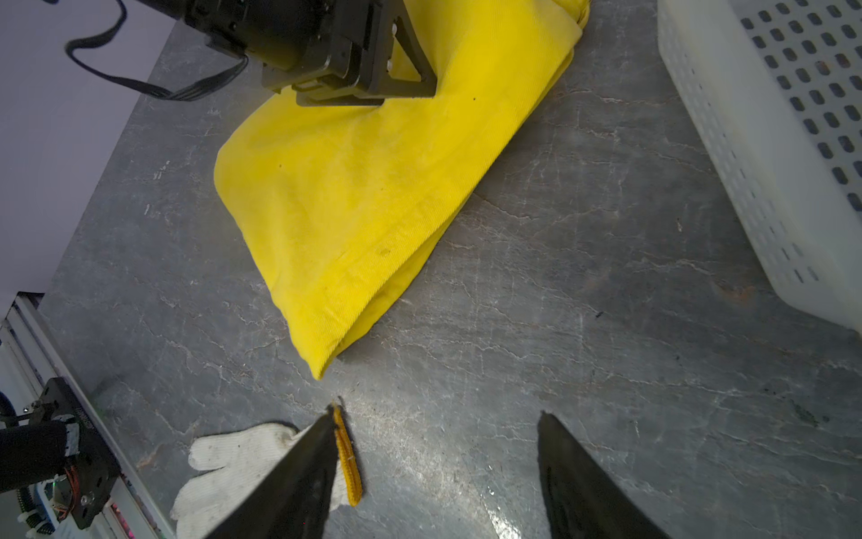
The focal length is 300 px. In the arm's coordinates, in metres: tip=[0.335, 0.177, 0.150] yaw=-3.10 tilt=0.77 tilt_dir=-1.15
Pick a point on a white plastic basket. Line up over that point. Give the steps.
White plastic basket: at (743, 96)
Where the gripper would land: (495, 384)
Gap right in the picture ~ 0.112 m
Gap up in the picture ~ 0.112 m
Picture right, in the arm's axes = (cos(yaw), sin(yaw)) = (cos(-3.10), sin(-3.10)) = (-0.999, -0.042)
Picture up, in the arm's axes = (-sin(yaw), cos(yaw)) = (0.042, -0.999)
Move = gap right * picture right + gap up * picture up = 0.112 * (-0.999, -0.042) + 0.112 * (0.042, -0.999) = (-0.107, -0.117) m
Target = tip + move = (0.335, 0.177) + (-0.107, -0.117) = (0.228, 0.060) m
Distance to move = sqrt((-0.107)**2 + (-0.117)**2) = 0.159 m
Lined up to begin with (within 0.02 m)? 0.159 >= 0.02, so no
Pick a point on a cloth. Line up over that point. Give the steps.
Cloth: at (345, 186)
Where the gripper would land: (495, 384)
Gap right in the picture ~ -0.116 m
Gap up in the picture ~ 0.147 m
Picture right, in the arm's axes = (cos(yaw), sin(yaw)) = (cos(-3.10), sin(-3.10)) = (-0.999, -0.042)
Picture up, in the arm's axes = (-sin(yaw), cos(yaw)) = (0.042, -0.999)
Move = gap right * picture right + gap up * picture up = -0.116 * (-0.999, -0.042) + 0.147 * (0.042, -0.999) = (0.122, -0.142) m
Target = tip + move = (0.335, 0.177) + (0.122, -0.142) = (0.457, 0.035) m
Distance to move = sqrt(0.122**2 + (-0.142)**2) = 0.187 m
Lined up to begin with (within 0.02 m)? 0.187 >= 0.02, so no
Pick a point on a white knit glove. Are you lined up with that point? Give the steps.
White knit glove: at (244, 455)
Where the gripper would land: (495, 384)
Gap right in the picture ~ -0.233 m
Gap up in the picture ~ -0.070 m
Picture right, in the arm's axes = (cos(yaw), sin(yaw)) = (cos(-3.10), sin(-3.10)) = (-0.999, -0.042)
Picture up, in the arm's axes = (-sin(yaw), cos(yaw)) = (0.042, -0.999)
Move = gap right * picture right + gap up * picture up = -0.233 * (-0.999, -0.042) + (-0.070) * (0.042, -0.999) = (0.230, 0.080) m
Target = tip + move = (0.335, 0.177) + (0.230, 0.080) = (0.565, 0.257) m
Distance to move = sqrt(0.230**2 + 0.080**2) = 0.244 m
Lined up (within 0.02 m)? 0.244 >= 0.02, so no
